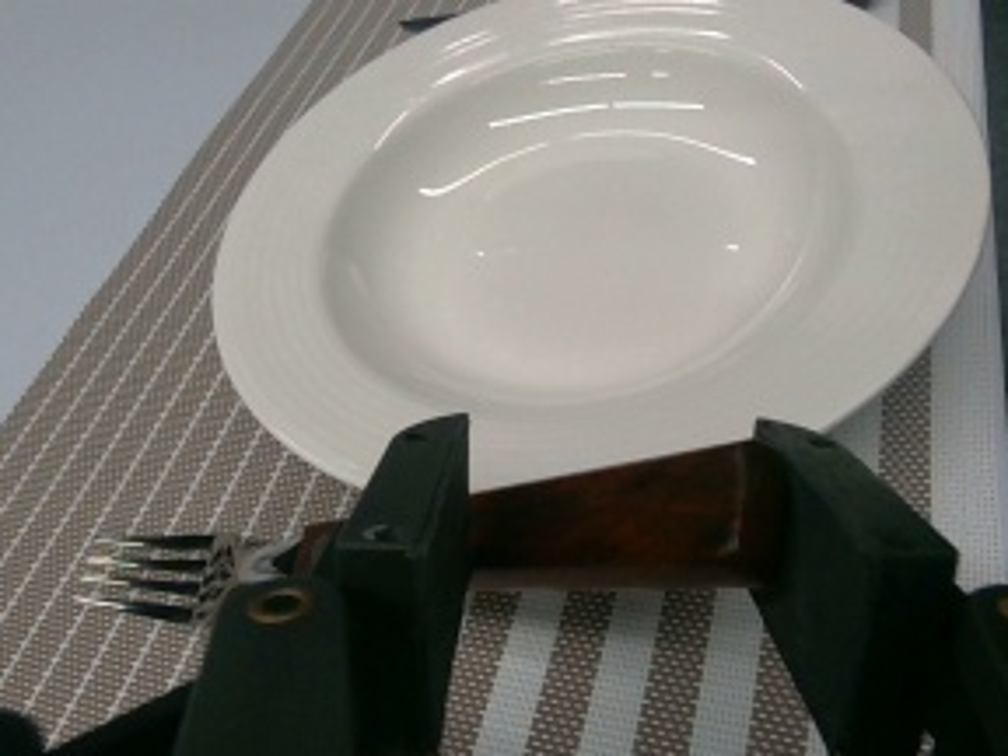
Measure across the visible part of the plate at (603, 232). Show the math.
Actual size ≈ 20.4 cm
Opposite edges: (222, 245), (978, 245)
Apparent size = 978 − 222 = 756 px
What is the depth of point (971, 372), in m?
0.197
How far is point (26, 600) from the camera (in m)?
0.215
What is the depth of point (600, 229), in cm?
24.2
